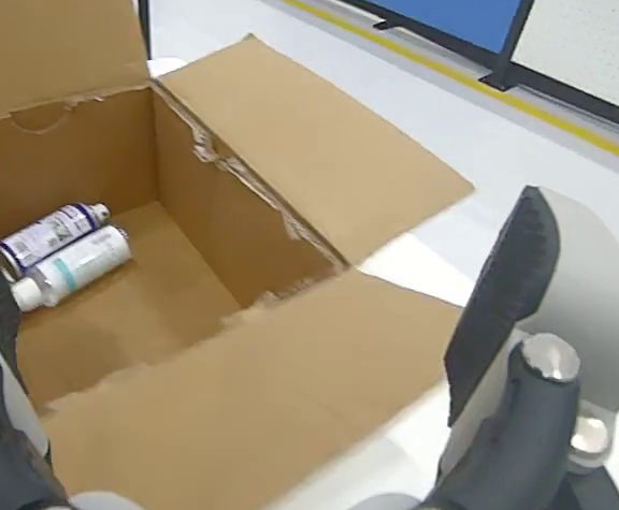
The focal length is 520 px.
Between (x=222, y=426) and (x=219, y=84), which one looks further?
(x=219, y=84)

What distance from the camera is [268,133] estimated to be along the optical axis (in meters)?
0.413

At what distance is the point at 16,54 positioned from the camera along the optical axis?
0.418 meters

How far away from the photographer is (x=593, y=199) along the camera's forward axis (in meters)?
1.820

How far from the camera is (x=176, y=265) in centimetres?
50.9

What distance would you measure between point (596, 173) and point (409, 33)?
1.254 meters

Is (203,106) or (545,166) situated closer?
(203,106)

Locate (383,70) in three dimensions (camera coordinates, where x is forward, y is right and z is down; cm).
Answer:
(232.0, 33.3, -81.5)

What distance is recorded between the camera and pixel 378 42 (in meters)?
2.540

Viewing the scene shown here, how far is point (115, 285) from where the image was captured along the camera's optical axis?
0.485m

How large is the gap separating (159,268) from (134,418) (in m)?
0.291

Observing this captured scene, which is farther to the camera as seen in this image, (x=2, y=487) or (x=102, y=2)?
(x=102, y=2)

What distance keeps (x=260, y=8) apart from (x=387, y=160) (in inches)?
102.98

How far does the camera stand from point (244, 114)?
1.414 ft

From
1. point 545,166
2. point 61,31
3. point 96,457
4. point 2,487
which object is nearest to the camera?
point 2,487

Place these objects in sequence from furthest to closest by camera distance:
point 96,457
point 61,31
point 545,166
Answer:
point 545,166, point 61,31, point 96,457

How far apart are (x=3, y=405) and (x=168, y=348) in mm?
381

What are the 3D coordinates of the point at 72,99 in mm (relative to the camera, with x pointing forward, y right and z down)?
(456, -223, -138)

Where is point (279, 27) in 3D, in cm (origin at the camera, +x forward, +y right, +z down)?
(252.0, -15.6, -112.7)

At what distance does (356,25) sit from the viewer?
2.669m

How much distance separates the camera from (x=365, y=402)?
230mm

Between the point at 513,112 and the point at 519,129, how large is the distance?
13.6cm

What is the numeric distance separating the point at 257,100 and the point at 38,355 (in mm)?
278
